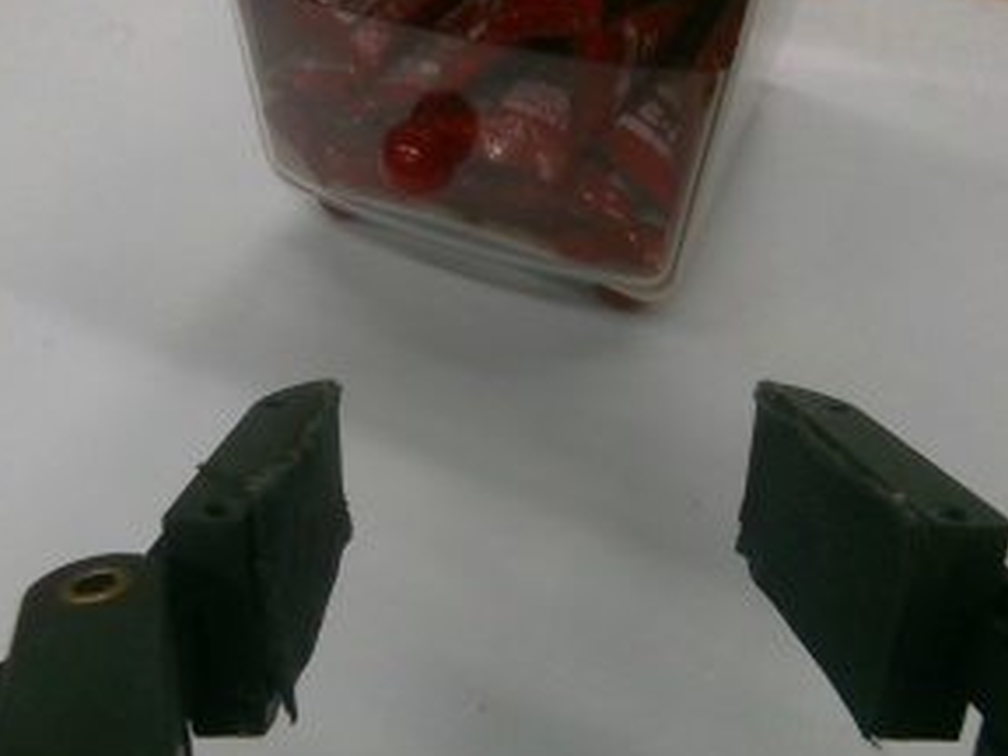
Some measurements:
The photo places the red knob at [425, 145] at a depth of 6.6 inches.
Side to side, the width of the red knob at [425, 145] is about 0.7 inches.
